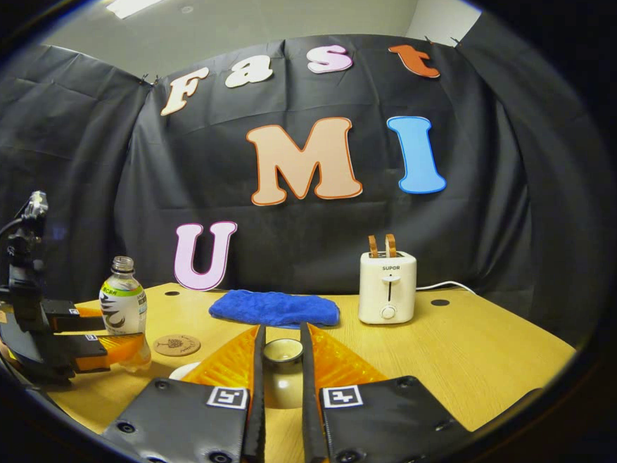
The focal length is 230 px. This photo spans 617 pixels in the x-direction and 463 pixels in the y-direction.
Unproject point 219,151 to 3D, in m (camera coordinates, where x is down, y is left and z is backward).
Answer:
(-0.357, 0.344, -0.781)

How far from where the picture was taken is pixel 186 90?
86.8 cm

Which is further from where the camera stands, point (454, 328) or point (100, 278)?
point (100, 278)

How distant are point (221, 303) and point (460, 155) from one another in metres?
0.882

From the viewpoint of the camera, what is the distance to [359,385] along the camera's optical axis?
0.219 ft

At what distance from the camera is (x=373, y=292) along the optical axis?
0.441m

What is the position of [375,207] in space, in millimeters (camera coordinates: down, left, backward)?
(-83, -205, -664)

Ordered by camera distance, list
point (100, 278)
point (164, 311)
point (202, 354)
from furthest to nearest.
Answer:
point (100, 278) > point (164, 311) > point (202, 354)

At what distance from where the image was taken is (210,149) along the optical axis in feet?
2.595

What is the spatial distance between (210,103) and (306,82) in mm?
460

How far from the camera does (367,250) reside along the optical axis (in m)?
0.684

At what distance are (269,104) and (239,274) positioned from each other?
0.767 metres

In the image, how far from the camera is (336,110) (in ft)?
2.280

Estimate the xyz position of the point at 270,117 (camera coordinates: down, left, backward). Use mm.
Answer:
(-491, 134, -747)

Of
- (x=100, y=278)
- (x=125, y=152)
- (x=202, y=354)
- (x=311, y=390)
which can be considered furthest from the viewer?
(x=125, y=152)

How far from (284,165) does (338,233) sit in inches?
12.21

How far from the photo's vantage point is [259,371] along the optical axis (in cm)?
8.4

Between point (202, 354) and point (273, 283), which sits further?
point (273, 283)

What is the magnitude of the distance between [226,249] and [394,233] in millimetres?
567

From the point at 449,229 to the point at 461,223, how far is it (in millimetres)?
52

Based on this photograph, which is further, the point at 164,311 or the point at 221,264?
the point at 221,264

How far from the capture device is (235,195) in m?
0.768

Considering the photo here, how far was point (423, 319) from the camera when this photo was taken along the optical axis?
0.437 metres
